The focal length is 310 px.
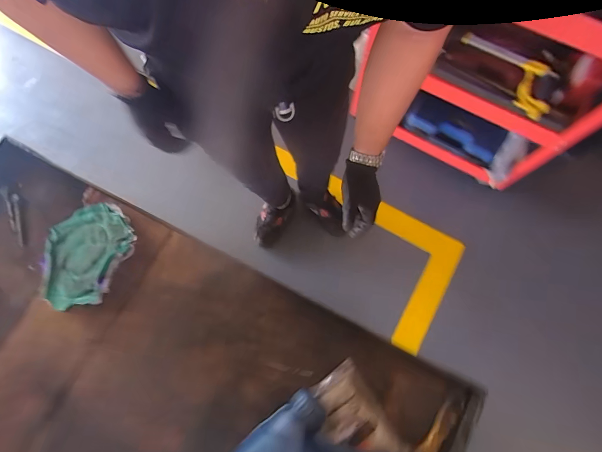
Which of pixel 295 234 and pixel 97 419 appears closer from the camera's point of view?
pixel 97 419

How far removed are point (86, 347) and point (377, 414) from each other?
411 mm

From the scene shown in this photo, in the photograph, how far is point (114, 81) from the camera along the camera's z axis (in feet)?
1.669

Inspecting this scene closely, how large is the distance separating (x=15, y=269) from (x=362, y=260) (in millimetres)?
1136

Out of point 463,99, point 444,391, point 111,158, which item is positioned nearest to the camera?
point 444,391

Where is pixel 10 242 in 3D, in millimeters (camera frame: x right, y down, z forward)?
(-470, 27, 500)

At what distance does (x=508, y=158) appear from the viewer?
1156 millimetres

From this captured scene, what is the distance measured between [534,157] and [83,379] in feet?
4.492

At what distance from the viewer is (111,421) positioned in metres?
0.410

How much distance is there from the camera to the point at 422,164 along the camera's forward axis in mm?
1728

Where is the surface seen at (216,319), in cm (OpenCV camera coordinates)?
(-12.3, 13.6, 45.0)

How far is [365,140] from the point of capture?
55.7 centimetres

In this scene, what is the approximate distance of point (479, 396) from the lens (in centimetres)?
38.6

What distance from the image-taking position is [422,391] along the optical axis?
0.416m

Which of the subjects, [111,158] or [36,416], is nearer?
[36,416]

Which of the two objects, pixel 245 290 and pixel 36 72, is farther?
pixel 36 72

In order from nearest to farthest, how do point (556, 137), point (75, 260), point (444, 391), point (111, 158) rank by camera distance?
point (444, 391) < point (75, 260) < point (556, 137) < point (111, 158)

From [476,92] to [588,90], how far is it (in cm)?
29.9

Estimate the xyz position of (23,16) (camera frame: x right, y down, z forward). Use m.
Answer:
(-0.358, -0.270, 0.399)

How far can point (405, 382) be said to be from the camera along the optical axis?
0.423m

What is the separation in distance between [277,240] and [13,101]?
1.416 metres

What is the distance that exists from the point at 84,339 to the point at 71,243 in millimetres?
146

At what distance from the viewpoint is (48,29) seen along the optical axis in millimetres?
423
